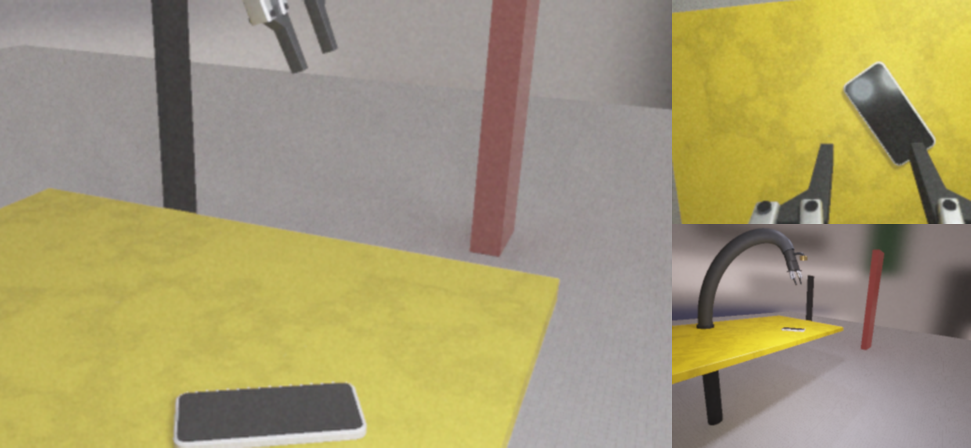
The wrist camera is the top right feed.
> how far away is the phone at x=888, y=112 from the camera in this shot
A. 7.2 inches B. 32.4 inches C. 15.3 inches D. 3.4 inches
C. 15.3 inches
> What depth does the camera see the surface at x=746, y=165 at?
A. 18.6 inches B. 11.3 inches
A. 18.6 inches
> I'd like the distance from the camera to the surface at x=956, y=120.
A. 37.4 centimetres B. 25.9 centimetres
A. 37.4 centimetres
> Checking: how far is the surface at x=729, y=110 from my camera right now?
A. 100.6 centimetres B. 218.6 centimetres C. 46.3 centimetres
C. 46.3 centimetres
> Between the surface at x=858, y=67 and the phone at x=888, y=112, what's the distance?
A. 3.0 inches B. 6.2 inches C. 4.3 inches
A. 3.0 inches
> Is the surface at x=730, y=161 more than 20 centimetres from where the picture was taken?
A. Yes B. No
A. Yes
